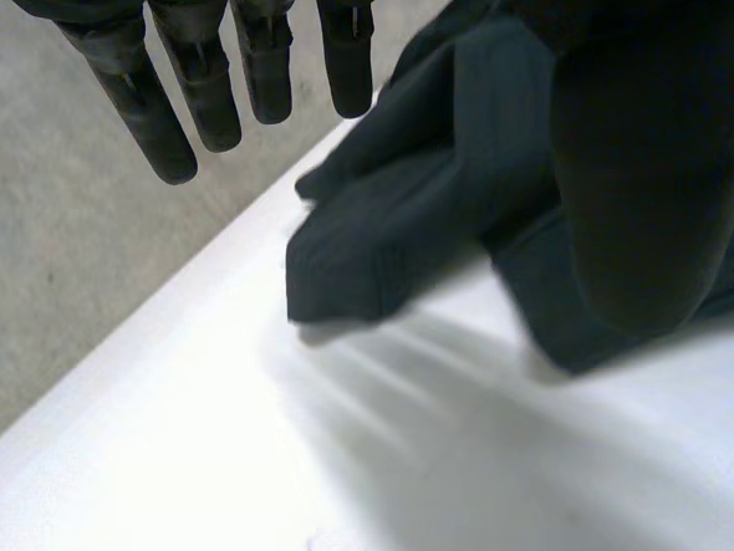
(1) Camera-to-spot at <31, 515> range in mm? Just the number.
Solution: 463
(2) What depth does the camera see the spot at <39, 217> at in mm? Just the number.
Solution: 568
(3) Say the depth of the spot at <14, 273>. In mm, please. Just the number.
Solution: 566
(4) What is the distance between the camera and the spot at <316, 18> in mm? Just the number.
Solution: 700
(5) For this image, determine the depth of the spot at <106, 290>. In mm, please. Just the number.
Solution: 621
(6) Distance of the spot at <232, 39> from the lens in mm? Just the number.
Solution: 644
